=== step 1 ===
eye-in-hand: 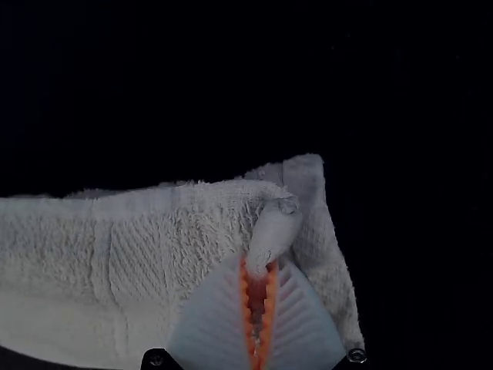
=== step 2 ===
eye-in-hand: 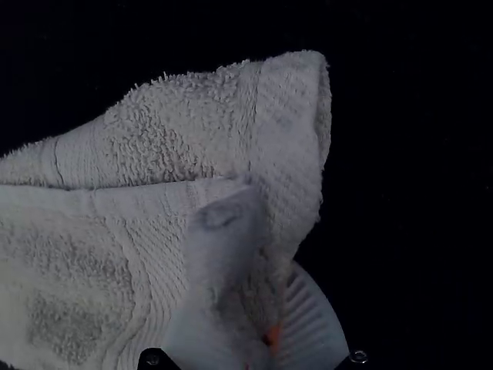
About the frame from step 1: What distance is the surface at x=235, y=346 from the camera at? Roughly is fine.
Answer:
105 mm
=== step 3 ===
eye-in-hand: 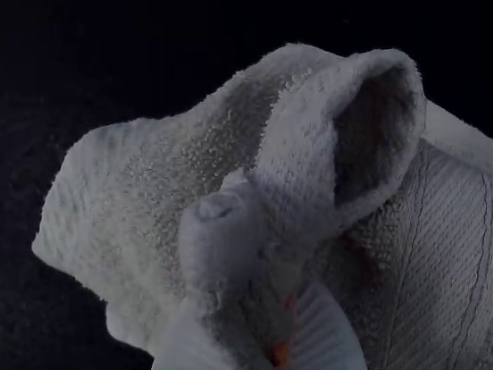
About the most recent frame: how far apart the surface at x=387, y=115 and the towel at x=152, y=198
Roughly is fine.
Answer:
73 mm
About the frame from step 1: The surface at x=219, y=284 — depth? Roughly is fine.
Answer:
121 mm
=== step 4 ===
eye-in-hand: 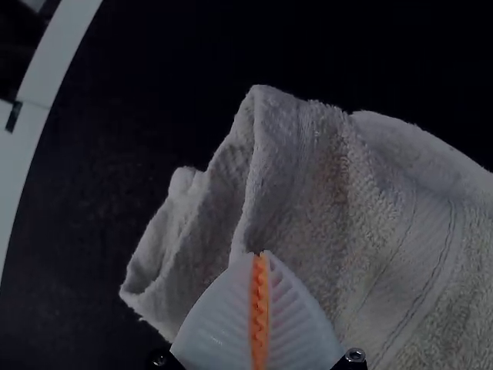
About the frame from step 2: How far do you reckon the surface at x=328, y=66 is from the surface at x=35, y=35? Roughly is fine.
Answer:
129 mm
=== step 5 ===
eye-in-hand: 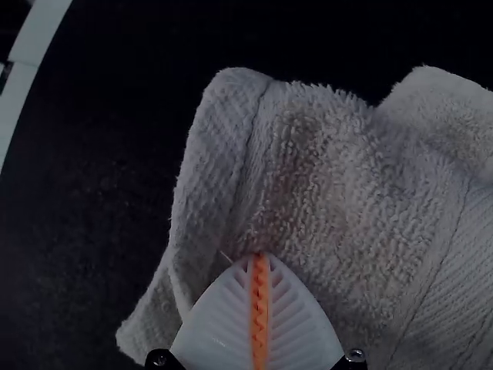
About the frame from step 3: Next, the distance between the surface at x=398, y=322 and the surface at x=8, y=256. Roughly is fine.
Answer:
227 mm
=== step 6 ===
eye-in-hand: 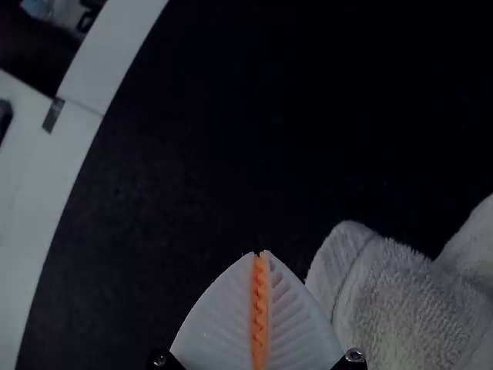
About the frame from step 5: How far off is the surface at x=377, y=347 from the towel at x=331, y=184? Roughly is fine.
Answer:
59 mm
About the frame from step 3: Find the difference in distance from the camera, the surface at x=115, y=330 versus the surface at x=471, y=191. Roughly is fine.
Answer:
36 mm
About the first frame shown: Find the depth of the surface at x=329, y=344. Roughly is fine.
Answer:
104 mm
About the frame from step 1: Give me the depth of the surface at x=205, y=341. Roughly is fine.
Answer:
106 mm
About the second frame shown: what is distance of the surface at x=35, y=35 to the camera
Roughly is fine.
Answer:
153 mm
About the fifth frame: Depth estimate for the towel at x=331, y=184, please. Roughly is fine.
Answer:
139 mm
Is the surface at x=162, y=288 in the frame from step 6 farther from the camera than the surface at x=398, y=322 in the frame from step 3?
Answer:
yes
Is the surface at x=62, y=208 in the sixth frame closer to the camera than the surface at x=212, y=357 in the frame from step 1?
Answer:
no
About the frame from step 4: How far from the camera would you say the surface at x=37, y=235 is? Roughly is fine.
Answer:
364 mm
